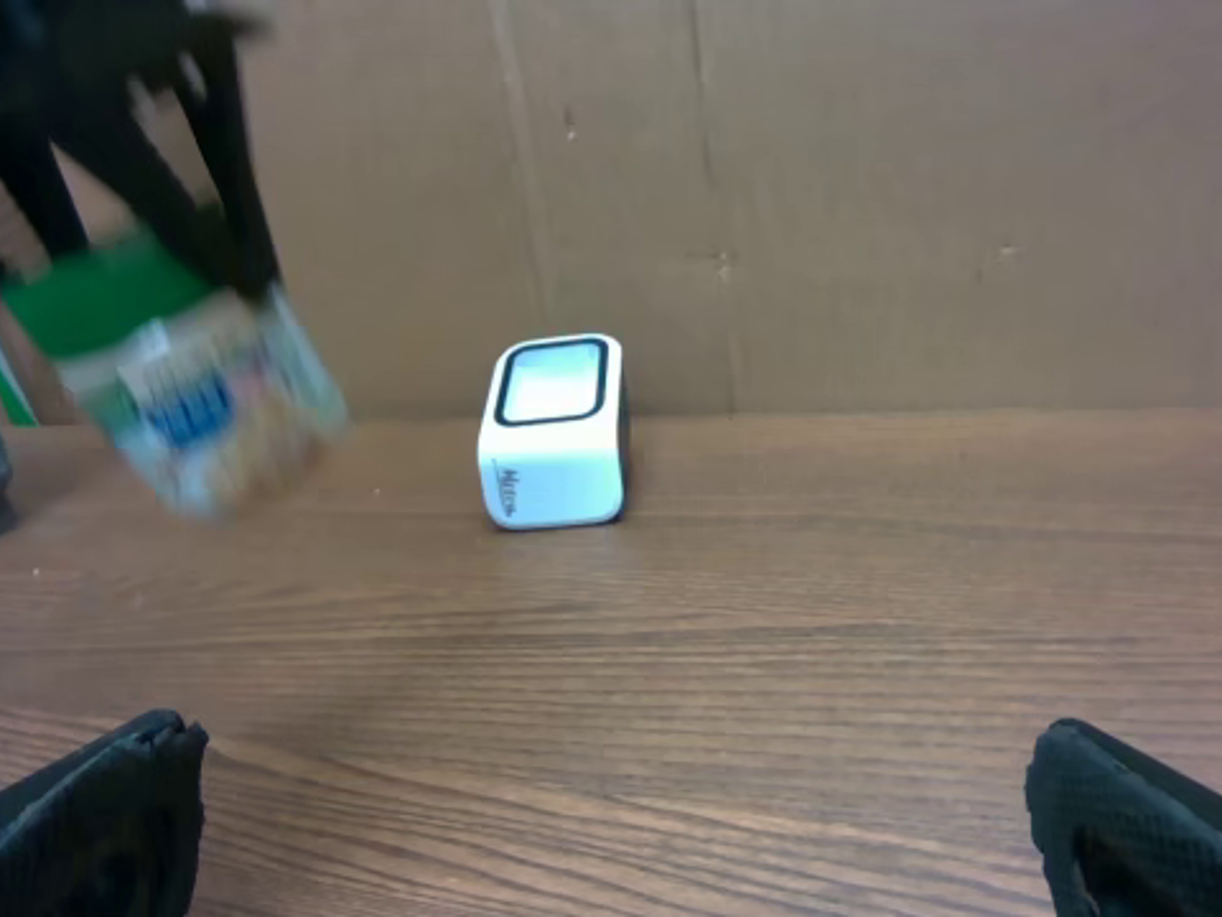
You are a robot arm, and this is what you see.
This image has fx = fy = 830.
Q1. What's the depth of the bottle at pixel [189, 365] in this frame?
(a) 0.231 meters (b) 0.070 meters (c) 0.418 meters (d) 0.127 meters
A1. (a) 0.231 meters

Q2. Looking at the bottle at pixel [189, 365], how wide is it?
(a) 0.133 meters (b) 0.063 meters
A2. (b) 0.063 meters

